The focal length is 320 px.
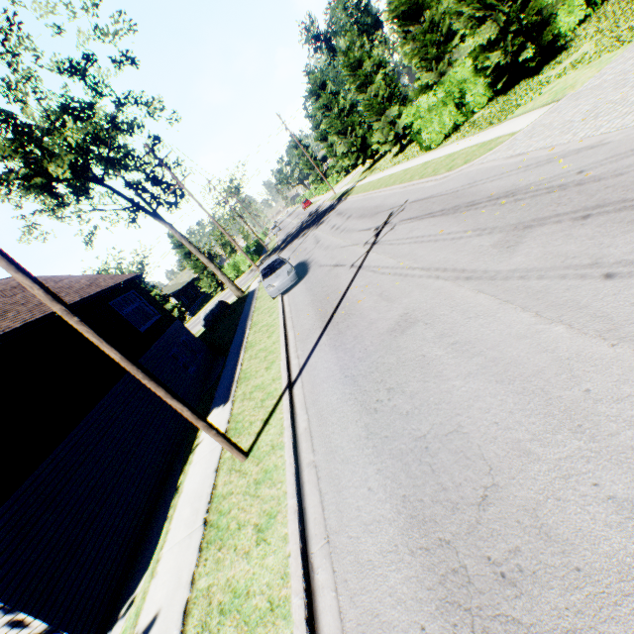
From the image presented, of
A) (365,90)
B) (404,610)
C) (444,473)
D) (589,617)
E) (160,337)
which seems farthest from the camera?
(365,90)

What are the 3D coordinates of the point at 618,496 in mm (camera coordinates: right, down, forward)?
(2405, 1433, 2527)

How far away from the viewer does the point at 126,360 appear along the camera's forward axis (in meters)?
5.58

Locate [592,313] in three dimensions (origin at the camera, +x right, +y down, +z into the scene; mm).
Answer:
(3388, -43, 3893)

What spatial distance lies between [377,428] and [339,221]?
2042 centimetres

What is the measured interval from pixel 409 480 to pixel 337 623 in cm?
158

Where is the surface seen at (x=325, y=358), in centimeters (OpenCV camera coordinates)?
(21, 103, 791)

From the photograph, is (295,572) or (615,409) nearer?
(615,409)

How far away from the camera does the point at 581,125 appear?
8.02 metres

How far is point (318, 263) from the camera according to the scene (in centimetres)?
1708

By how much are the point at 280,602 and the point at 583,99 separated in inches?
546

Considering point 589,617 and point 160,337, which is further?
point 160,337

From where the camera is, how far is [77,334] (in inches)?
492

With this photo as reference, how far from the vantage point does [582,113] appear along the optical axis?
8.50 m

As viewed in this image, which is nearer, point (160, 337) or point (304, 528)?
point (304, 528)

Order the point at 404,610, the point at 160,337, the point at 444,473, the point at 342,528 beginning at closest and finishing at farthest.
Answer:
the point at 404,610 < the point at 444,473 < the point at 342,528 < the point at 160,337

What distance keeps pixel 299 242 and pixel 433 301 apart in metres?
24.8

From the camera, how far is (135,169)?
30062mm

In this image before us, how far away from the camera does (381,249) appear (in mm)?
11438

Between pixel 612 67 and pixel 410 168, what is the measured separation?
10293 mm

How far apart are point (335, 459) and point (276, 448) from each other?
1.56 m

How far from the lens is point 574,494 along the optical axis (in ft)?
8.93

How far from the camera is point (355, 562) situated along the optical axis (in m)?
3.56
